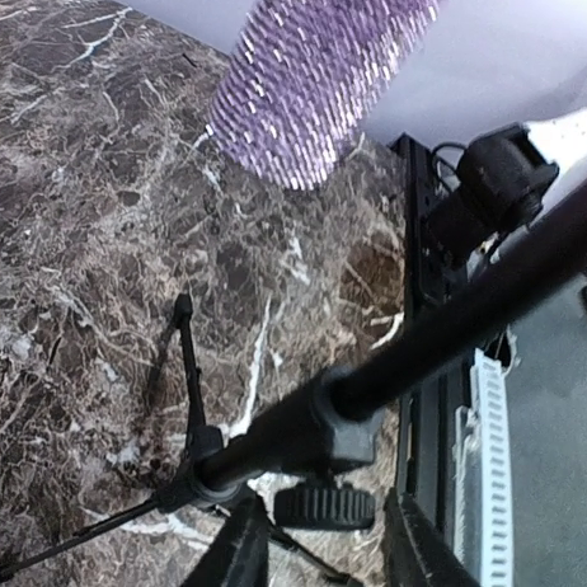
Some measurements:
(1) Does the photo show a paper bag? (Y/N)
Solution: N
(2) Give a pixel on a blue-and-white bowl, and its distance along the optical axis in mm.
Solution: no blue-and-white bowl visible
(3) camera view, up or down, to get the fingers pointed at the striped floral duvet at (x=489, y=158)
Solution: can't see any striped floral duvet
